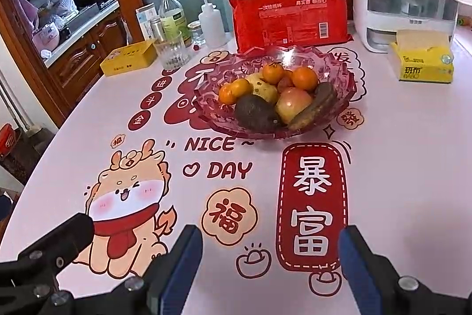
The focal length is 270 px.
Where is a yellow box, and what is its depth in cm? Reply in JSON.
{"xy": [420, 54], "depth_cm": 48.6}
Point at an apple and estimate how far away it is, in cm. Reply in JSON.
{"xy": [295, 100], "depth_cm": 41.9}
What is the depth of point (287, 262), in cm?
31.8
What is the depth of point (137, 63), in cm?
69.7
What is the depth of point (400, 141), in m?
0.417
